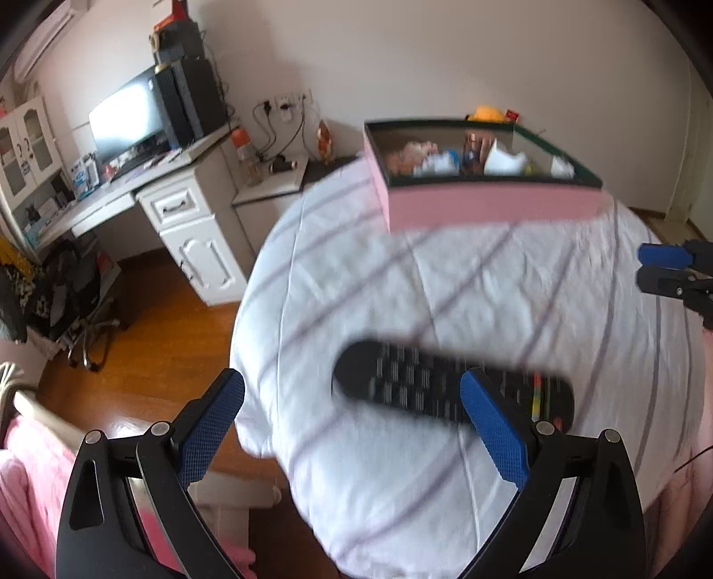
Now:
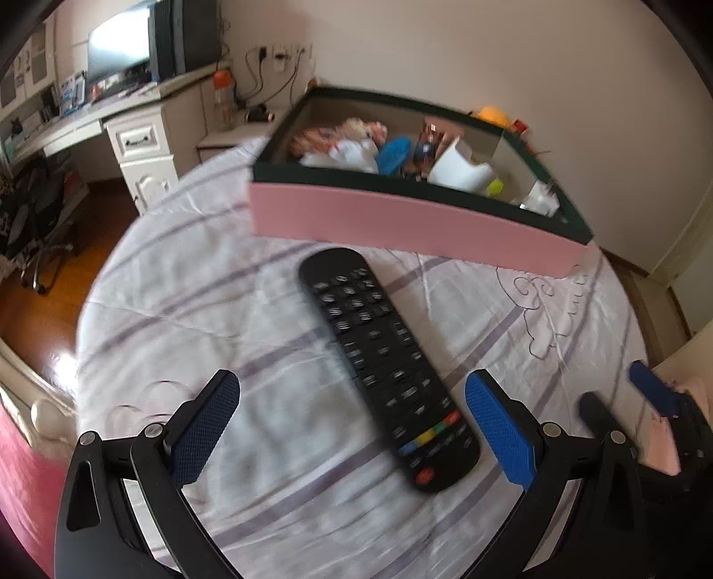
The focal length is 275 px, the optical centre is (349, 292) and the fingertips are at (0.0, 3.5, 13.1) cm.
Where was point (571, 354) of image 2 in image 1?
[617, 265]
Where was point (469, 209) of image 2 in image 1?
[523, 186]
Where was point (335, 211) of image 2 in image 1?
[445, 203]
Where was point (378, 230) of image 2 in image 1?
[471, 211]
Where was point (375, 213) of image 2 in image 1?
[471, 199]
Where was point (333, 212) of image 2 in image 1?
[444, 204]
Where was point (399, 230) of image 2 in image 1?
[484, 209]
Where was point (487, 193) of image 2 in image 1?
[526, 174]
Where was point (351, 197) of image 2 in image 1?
[456, 191]
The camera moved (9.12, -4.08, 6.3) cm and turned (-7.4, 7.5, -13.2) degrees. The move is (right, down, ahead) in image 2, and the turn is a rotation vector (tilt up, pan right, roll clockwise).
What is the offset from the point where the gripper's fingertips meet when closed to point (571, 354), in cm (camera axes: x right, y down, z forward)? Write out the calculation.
Match in image 1: (617, 265)
Lens distortion: significant, but it mostly cancels in the depth
Without the rotation = (617, 265) rotated by (7.4, -7.5, 13.2) degrees = (559, 286)
Shift in y = 286 - 354 = -68 px
Pixels from centre = 286 - 292 = -6 px
Depth = (focal length · move down - pixels from centre · move ahead) / shift = (275 · (-4.08) - (-6) · 6.3) / (-68) = (-1122 - (-37.8)) / (-68) = -1084.2 / (-68) = 15.9 cm
Right of the camera ≈ 17.4 cm
Down from the camera ≈ 4.8 cm
Offset = (right, down, depth) - fingertips = (17.4, 4.8, 15.9) - (0.0, 3.5, 13.1) = (17.4, 1.3, 2.8) cm
Between the fingers? no
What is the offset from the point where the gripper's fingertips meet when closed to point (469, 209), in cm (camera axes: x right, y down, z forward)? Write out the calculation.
Match in image 1: (523, 186)
Lens distortion: too large to triangulate
Depth ≈ 16.2 cm
Right of the camera ≈ 7.8 cm
Down from the camera ≈ -5.4 cm
Offset = (right, down, depth) - fingertips = (7.8, -5.4, 16.2) - (0.0, 3.5, 13.1) = (7.8, -8.9, 3.1) cm
Between the fingers? no
